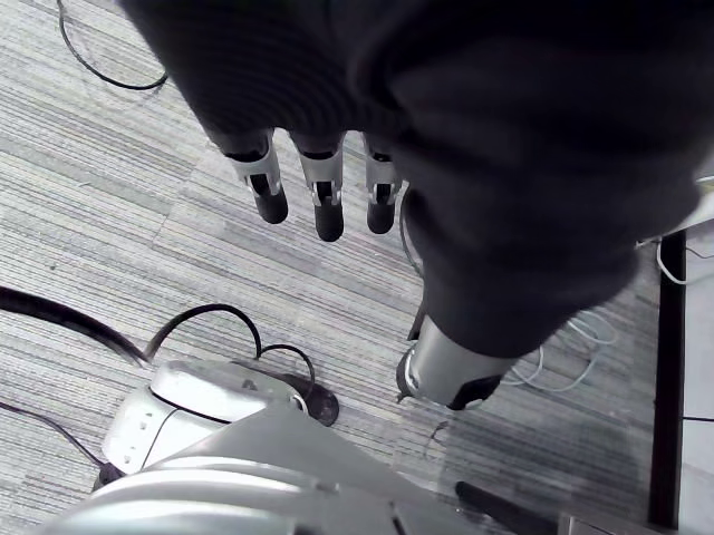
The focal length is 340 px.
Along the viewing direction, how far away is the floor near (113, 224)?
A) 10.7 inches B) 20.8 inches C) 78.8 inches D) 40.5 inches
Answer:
B
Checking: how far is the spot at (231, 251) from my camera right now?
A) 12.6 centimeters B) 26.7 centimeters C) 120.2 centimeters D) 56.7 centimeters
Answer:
D
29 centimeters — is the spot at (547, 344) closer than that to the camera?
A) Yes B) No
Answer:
B
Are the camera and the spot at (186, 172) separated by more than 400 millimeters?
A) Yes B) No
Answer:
A
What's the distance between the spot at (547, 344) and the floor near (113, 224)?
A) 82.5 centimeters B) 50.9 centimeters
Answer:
A
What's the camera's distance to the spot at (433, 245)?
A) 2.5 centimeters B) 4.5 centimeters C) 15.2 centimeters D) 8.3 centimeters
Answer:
D
